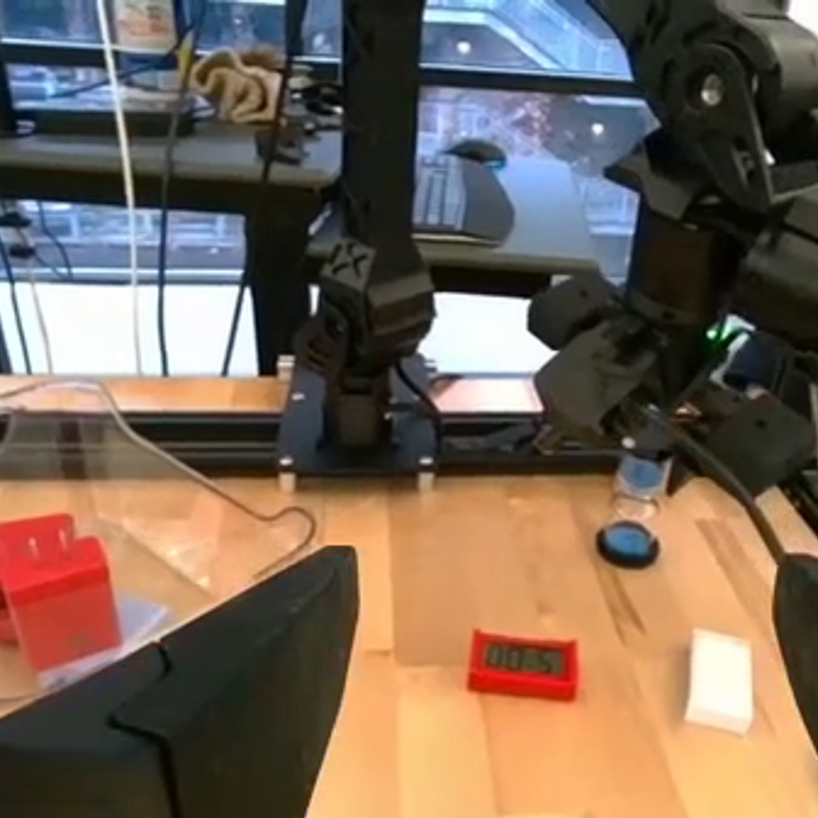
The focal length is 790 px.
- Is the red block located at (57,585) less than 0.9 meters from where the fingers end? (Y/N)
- Y.
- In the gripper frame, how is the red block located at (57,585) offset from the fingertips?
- Left 0.225 meters; down 0.142 meters; forward 0.244 meters.
